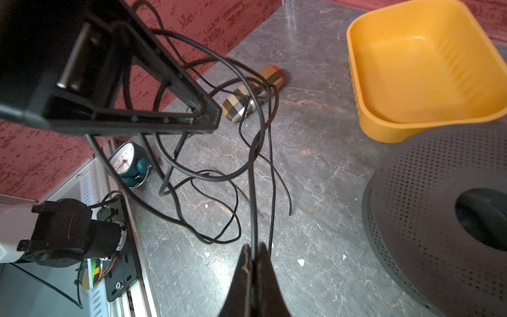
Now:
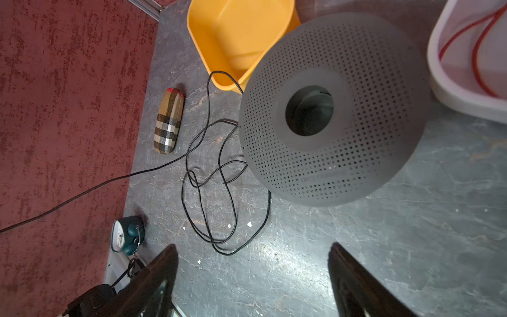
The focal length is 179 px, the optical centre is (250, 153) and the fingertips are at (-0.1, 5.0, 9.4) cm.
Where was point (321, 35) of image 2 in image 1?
out of view
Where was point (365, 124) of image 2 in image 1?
out of view
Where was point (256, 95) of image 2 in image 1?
[421, 154]
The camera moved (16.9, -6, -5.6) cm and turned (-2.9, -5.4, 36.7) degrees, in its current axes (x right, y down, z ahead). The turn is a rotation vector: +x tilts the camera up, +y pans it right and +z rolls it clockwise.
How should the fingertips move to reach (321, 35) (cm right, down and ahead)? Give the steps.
In image 1: out of view, so can't triangulate
Estimated depth ≈ 19.9 cm
Right of the camera ≈ 7.9 cm
Down from the camera ≈ -12.4 cm
Offset = (right, down, depth) − fingertips = (7.9, -12.4, 19.9) − (-0.1, 5.0, 9.4) = (8.0, -17.4, 10.5) cm
If I closed now, would that point be between the fingertips? no
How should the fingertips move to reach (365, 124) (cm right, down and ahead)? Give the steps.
In image 1: out of view, so can't triangulate
Estimated depth ≈ 16.7 cm
Right of the camera = (x − centre x) × depth / focal length = (365 − 250) × 16.7 / 179 = 10.7 cm
Down from the camera = (y − centre y) × depth / focal length = (124 − 153) × 16.7 / 179 = -2.7 cm
Offset = (right, down, depth) − fingertips = (10.7, -2.7, 16.7) − (-0.1, 5.0, 9.4) = (10.8, -7.7, 7.3) cm
If I closed now, would that point be between the fingertips? no
